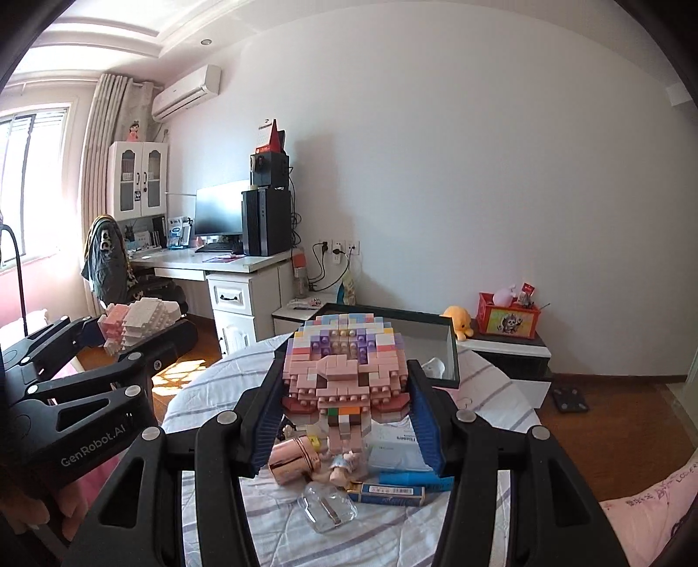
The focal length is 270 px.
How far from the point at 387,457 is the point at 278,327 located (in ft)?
4.187

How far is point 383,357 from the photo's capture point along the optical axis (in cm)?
10.4

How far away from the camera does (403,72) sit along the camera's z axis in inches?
46.53

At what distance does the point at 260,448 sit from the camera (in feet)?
0.223

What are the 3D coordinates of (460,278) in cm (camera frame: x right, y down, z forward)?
(67.4, -11.8, 145.5)

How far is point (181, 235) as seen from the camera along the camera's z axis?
1.989 meters

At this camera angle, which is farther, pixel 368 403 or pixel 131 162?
pixel 131 162

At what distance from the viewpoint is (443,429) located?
6.8 centimetres

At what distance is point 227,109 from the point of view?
5.218ft

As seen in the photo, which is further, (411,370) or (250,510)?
(250,510)

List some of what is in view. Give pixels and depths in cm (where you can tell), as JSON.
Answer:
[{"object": "clear bottle", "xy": [327, 508]}, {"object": "rose-gold cylinder", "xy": [292, 458], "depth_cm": 23.7}, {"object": "dark-rimmed tray", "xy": [452, 349], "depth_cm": 44.1}]

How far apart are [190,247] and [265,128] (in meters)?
1.213

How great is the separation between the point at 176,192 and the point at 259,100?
114.3 cm

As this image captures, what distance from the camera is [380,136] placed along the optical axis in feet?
4.468

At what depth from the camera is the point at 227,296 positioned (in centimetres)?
131.0

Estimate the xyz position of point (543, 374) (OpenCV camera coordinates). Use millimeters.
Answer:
(1025, 391, 1060)

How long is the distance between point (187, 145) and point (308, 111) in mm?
1216

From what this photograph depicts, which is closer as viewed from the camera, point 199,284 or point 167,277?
point 167,277
